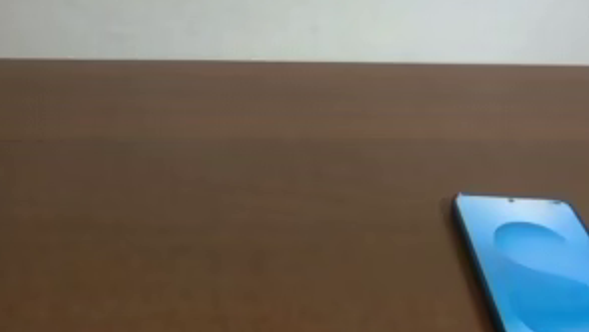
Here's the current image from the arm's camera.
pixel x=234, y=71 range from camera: 60.7 centimeters
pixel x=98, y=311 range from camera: 33.5 centimeters
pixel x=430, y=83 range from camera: 61.9 centimeters
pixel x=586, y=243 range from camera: 41.5 centimeters
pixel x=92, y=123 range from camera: 50.2 centimeters
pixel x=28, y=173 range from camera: 43.3 centimeters
